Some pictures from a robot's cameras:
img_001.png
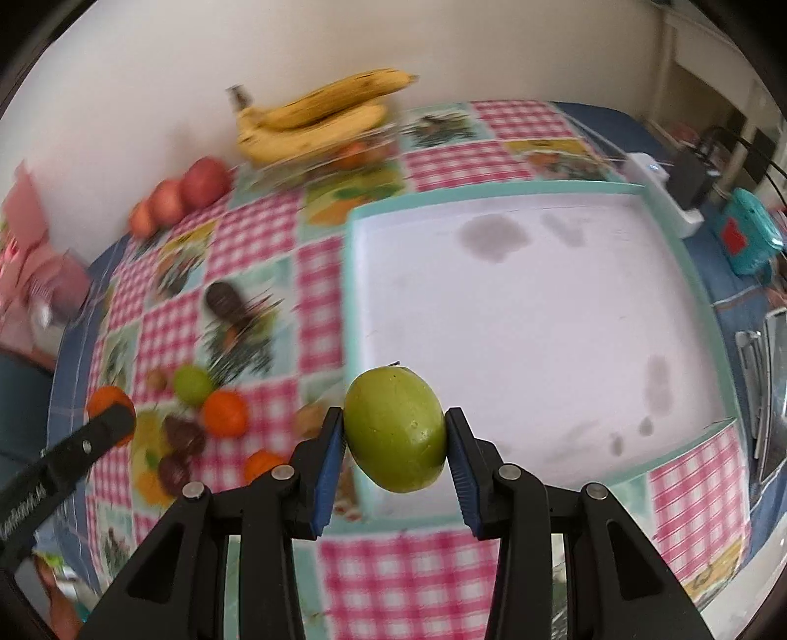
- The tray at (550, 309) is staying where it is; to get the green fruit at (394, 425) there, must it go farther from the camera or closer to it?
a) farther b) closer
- a) farther
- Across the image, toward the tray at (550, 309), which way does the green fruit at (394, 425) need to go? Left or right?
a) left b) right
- b) right
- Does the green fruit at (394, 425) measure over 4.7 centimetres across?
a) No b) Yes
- a) No
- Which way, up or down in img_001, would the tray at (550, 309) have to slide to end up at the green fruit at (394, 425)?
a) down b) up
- a) down
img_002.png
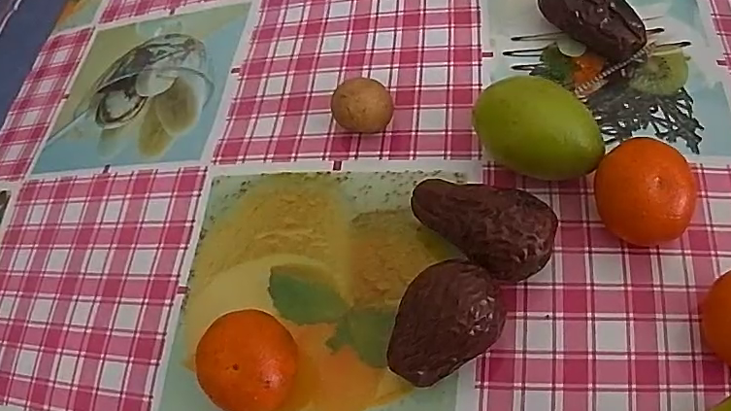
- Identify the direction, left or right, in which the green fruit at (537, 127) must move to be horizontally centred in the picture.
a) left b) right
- a) left
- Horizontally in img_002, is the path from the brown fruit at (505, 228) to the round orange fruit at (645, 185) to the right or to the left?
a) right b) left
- a) right
